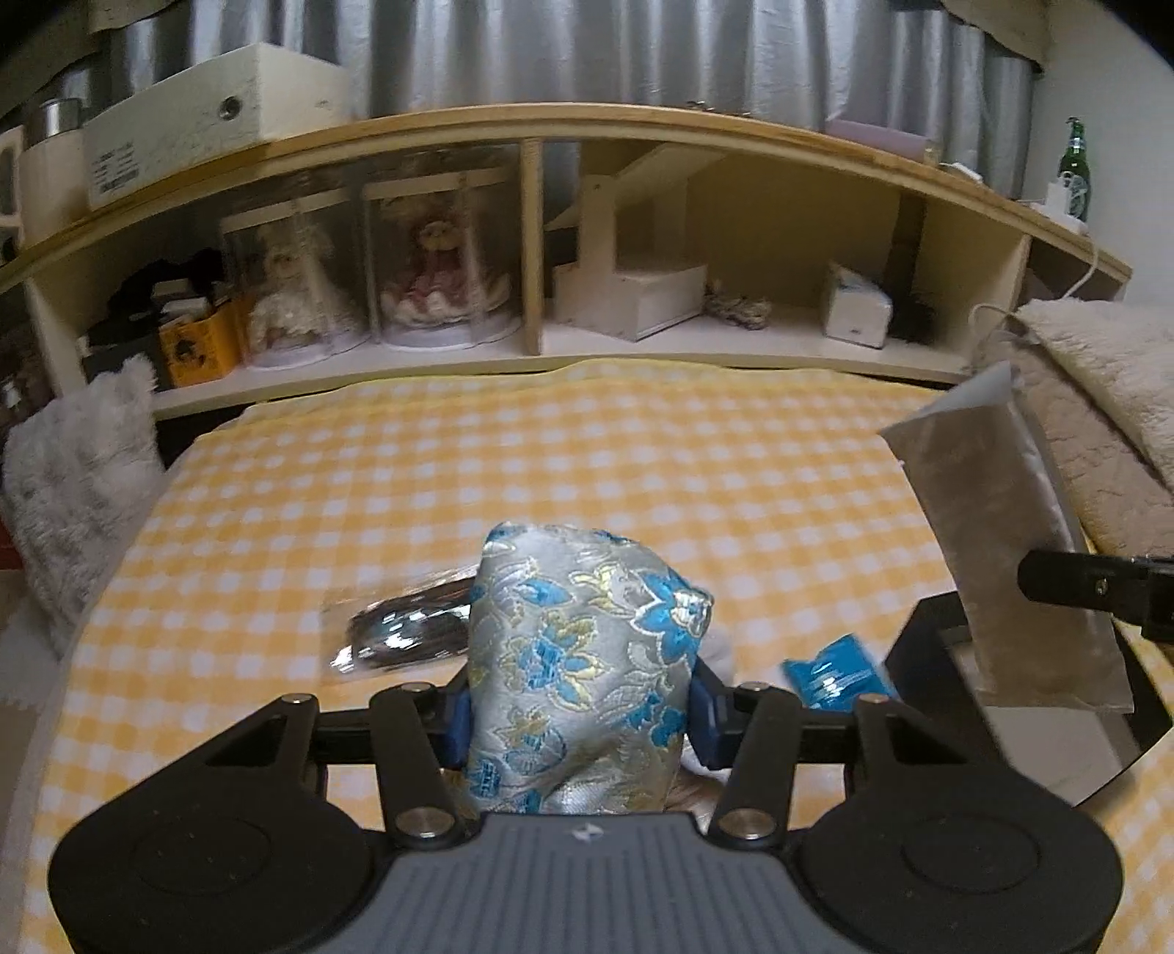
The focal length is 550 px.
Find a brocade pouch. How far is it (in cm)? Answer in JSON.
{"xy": [584, 661], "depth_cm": 11.1}
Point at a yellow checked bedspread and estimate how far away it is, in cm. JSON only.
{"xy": [514, 470], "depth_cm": 48.0}
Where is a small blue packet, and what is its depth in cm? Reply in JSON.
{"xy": [837, 672], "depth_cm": 33.5}
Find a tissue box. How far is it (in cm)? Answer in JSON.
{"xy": [855, 309], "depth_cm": 65.9}
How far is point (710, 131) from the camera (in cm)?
43.9
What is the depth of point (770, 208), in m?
0.709
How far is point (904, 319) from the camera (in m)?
0.736
